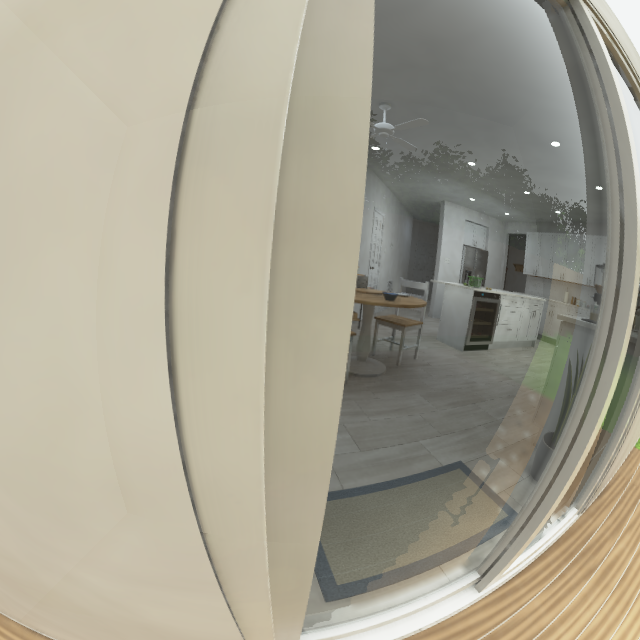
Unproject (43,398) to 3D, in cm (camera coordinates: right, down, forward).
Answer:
(-16.1, 4.6, 10.6)

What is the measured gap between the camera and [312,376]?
221 millimetres

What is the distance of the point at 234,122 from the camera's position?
0.111m

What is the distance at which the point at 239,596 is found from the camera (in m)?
0.193

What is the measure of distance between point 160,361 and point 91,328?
1.62 inches

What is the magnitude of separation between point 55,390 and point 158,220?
0.114 m

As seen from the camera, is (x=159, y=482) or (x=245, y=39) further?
(x=159, y=482)

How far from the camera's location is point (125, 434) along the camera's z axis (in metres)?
0.125

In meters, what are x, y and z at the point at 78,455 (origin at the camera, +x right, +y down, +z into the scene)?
(-0.151, 0.085, 0.118)

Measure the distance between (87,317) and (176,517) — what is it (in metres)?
0.143

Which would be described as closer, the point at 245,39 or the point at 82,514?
the point at 245,39

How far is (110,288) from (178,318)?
38 millimetres

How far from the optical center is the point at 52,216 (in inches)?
3.55

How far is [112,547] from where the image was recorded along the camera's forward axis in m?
0.137

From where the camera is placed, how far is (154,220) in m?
0.108

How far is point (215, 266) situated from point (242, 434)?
93 millimetres

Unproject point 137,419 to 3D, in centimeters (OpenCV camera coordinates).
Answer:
(-9.8, 5.4, 12.5)

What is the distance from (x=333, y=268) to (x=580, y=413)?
2.324ft

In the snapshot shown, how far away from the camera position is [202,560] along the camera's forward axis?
0.528ft

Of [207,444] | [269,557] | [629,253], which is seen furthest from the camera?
[629,253]

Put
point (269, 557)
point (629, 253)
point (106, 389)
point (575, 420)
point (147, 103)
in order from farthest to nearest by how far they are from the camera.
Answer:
point (575, 420) → point (629, 253) → point (269, 557) → point (106, 389) → point (147, 103)

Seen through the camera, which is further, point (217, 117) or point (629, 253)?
point (629, 253)

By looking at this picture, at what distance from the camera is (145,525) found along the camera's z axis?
0.461 feet
